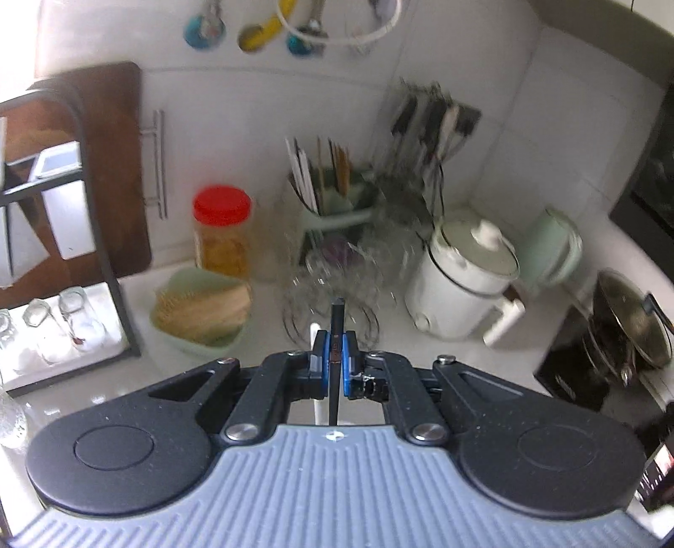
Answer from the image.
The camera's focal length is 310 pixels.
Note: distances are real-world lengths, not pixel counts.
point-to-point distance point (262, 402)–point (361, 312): 20 in
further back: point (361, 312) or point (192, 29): Point (361, 312)
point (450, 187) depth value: 39 in
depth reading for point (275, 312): 21 in
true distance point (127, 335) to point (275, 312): 10 in
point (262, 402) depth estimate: 3 in
